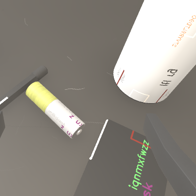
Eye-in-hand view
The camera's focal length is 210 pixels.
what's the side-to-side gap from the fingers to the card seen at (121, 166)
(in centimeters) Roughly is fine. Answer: That's 3 centimeters to the right.
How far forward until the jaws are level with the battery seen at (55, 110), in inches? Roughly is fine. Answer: The battery seen at (55, 110): 1 inch.
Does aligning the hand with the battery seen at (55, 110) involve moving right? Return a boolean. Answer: false
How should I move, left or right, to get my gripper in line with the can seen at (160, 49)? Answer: The answer is right.
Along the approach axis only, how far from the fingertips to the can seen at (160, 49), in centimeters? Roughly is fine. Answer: The can seen at (160, 49): 4 centimeters.
